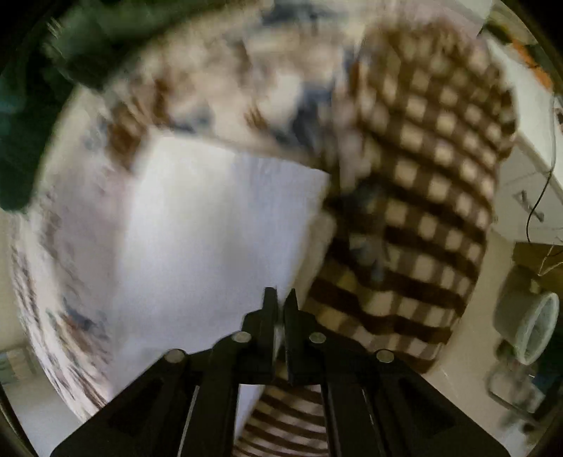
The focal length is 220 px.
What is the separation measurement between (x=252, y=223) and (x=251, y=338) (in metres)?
0.091

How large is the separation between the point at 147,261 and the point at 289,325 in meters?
0.148

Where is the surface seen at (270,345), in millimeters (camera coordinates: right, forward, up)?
(-4, 78, -42)

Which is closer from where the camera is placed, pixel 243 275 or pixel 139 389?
pixel 139 389

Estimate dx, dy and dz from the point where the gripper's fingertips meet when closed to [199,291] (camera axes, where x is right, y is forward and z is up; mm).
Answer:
(-67, 32, -6)

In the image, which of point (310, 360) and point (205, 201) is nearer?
point (310, 360)

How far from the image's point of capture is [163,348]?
16.9cm

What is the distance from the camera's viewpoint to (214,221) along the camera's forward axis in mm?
158

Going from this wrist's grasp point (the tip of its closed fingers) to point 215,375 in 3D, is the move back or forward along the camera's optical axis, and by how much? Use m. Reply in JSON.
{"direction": "back", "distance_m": 0.071}

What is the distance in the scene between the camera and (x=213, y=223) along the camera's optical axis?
15.8cm

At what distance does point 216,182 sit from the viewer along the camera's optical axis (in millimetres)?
158

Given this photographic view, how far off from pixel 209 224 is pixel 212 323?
7.9 centimetres

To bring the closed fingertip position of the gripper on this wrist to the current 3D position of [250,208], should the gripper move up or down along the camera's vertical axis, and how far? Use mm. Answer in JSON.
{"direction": "up", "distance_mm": 58}

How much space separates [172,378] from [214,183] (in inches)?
5.42

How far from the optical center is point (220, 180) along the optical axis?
158 millimetres

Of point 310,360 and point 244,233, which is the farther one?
point 244,233

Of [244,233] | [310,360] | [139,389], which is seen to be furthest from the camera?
[244,233]

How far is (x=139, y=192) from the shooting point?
17.0 cm

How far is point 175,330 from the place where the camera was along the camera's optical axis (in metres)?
0.165

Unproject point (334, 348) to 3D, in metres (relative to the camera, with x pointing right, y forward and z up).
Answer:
(0.020, 0.072, -0.041)

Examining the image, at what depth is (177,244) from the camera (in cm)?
16.3

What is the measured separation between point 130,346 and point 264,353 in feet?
0.666

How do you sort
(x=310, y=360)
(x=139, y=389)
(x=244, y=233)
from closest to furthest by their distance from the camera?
1. (x=139, y=389)
2. (x=310, y=360)
3. (x=244, y=233)

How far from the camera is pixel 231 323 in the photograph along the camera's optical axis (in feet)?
0.513

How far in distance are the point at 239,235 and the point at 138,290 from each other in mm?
120

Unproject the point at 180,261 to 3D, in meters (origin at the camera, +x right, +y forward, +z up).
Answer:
(-0.082, 0.163, -0.019)

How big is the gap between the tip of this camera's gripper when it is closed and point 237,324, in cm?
5.3
